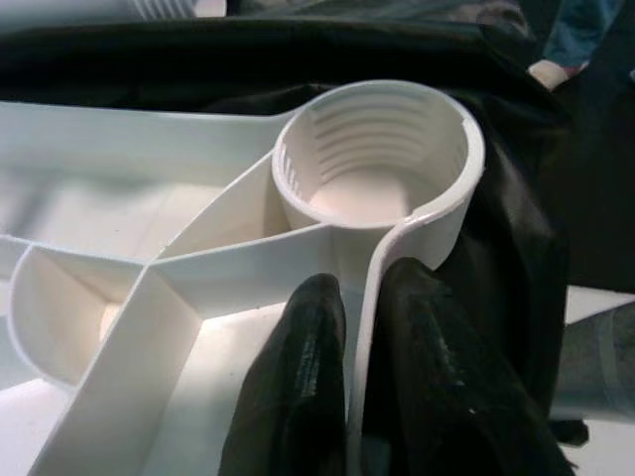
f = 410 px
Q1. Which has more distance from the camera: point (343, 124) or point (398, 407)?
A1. point (343, 124)

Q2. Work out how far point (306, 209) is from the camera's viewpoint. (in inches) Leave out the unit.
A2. 4.2

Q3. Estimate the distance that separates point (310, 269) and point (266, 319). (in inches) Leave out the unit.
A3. 1.1

